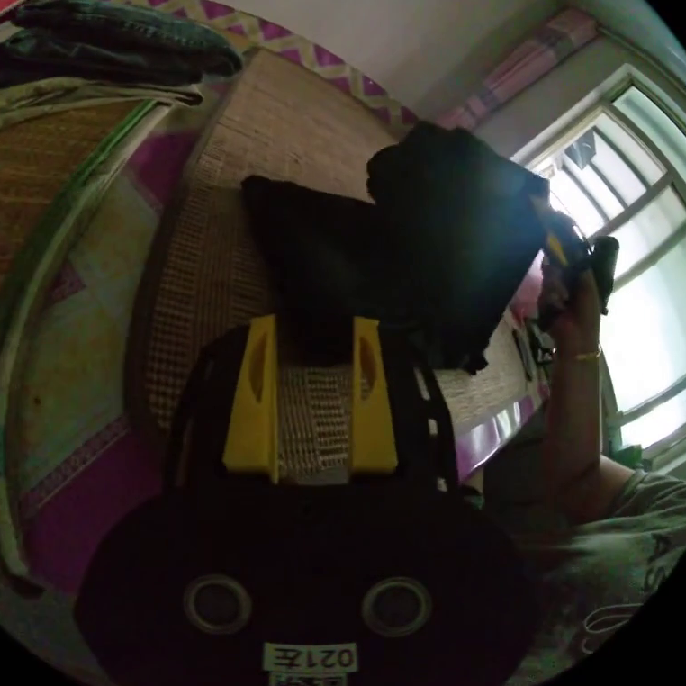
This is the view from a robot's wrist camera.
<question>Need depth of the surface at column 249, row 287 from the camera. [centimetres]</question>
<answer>22.9 cm</answer>
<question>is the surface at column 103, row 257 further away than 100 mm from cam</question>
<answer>Yes</answer>
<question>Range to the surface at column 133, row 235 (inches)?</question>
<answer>6.9 in</answer>
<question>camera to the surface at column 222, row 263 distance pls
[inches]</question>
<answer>8.6 in</answer>
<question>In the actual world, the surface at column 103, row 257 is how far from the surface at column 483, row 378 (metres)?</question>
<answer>0.658 m</answer>
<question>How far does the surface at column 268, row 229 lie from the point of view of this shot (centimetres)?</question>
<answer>25.0 cm</answer>
